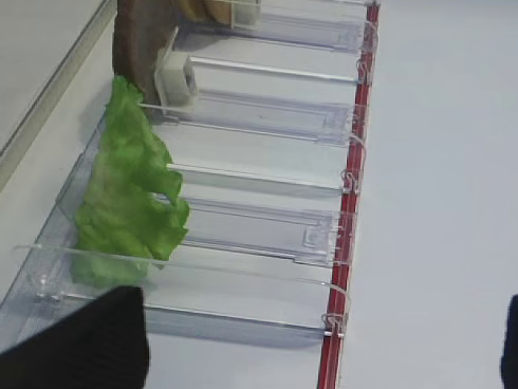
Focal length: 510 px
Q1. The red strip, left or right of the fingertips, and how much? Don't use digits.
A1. Right by one centimetre

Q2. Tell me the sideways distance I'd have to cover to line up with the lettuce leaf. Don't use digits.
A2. Left by eleven centimetres

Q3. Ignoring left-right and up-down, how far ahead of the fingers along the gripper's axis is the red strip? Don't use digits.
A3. Twenty centimetres

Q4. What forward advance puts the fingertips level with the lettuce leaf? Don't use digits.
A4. Sixteen centimetres

